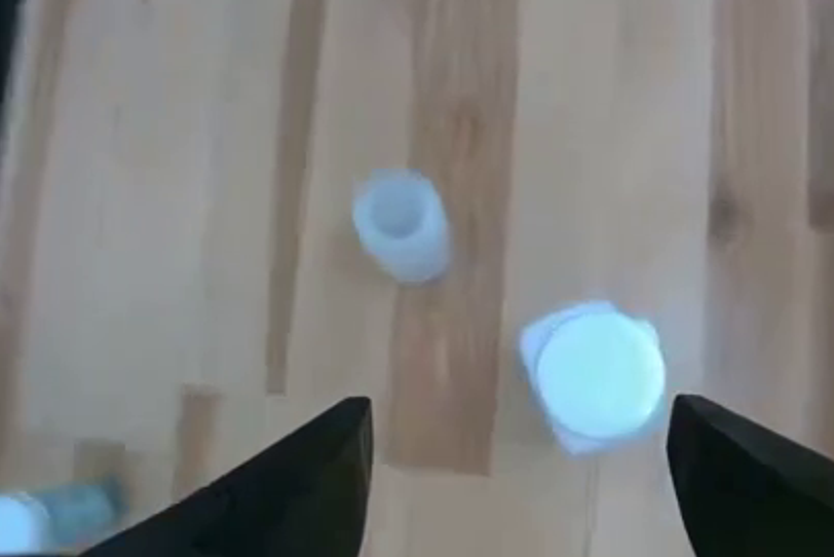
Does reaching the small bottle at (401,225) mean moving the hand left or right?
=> Left, I think.
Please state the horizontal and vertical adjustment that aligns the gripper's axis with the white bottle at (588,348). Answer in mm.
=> The gripper should go 28 mm to the right and 25 mm down.
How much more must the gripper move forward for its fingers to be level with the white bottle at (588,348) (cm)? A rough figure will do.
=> Something like 9 cm.
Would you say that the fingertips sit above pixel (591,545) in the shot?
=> Yes.
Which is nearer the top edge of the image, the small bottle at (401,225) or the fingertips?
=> The small bottle at (401,225) is closer to the top edge than the fingertips.
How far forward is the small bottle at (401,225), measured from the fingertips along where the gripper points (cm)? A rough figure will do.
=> It's 13 cm.
